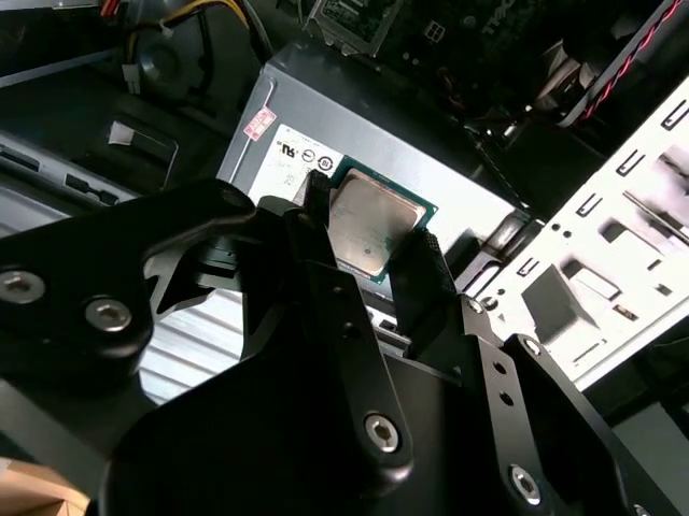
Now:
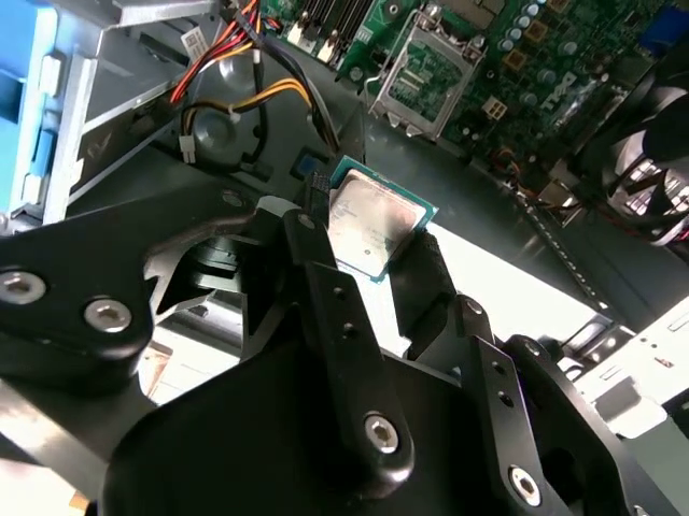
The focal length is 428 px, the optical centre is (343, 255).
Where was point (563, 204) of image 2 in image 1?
[505, 132]
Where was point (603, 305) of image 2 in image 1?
[525, 205]
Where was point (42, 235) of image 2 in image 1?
on the gripper
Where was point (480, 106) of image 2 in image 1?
[421, 31]
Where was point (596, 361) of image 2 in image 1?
[515, 257]
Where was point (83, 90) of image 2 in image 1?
out of view
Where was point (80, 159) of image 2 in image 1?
out of view
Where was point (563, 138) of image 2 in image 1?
[506, 63]
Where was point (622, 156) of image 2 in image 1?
[550, 63]
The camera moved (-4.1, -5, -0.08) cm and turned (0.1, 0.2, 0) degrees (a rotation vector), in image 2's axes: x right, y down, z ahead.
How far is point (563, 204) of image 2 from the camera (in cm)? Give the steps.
Same point in image 1: (505, 132)
Lens distortion: small
Without the rotation = (505, 132) rotated by (-0.1, -0.2, 0) degrees = (503, 133)
Parallax in y = 133 - 204 = -71 px
Pixels from centre = 133 - 255 = -122 px
Depth = (focal length * move down - pixels from centre * move ahead) / parallax = (428 * (-5) - (-122) * (-0.08)) / (-71) = (-2140 - 9.76) / (-71) = -2149.76 / (-71) = 30.3 cm
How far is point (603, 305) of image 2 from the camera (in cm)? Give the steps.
Same point in image 1: (525, 205)
Lens distortion: small
Without the rotation = (525, 205) rotated by (-0.1, -0.2, 0) degrees = (523, 206)
Parallax in y = 206 - 305 = -99 px
Pixels from centre = 206 - 255 = -49 px
Depth = (focal length * move down - pixels from centre * move ahead) / parallax = (428 * (-5) - (-49) * (-0.08)) / (-99) = (-2140 - 3.92) / (-99) = -2143.92 / (-99) = 21.7 cm
